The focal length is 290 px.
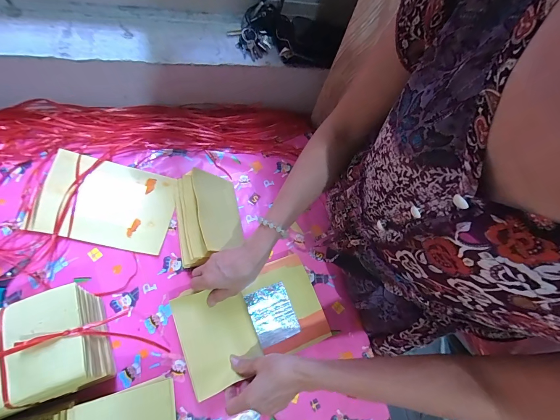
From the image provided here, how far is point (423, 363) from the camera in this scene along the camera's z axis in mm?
351

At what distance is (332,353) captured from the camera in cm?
53.6

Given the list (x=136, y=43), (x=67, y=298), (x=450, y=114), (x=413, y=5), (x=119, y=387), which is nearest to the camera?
(x=450, y=114)

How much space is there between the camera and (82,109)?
606 mm

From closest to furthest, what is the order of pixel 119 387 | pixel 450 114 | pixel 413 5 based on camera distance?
pixel 450 114
pixel 413 5
pixel 119 387

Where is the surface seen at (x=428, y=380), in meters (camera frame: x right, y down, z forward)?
(0.168, 0.193, 0.331)

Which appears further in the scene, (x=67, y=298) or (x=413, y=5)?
(x=67, y=298)

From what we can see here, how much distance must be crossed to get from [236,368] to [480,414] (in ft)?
1.039

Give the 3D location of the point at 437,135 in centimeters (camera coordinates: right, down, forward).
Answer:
(12.4, -5.8, 23.0)

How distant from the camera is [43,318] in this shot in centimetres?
36.7

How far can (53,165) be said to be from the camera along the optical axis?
1.812 ft

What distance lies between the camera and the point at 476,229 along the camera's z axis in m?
0.216

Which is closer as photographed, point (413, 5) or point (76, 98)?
point (413, 5)

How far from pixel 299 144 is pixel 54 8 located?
1.751ft

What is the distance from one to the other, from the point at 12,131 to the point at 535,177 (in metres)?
0.783

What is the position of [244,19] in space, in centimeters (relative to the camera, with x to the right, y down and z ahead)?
(-7.1, -38.2, 58.3)

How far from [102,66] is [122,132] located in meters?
0.124

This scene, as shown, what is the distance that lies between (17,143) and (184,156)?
0.308 m

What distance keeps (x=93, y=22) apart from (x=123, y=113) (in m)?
0.168

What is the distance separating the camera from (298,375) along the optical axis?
15.31 inches

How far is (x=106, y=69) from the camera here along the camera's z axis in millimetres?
553

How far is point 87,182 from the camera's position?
0.555 metres

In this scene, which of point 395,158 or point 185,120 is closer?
point 395,158
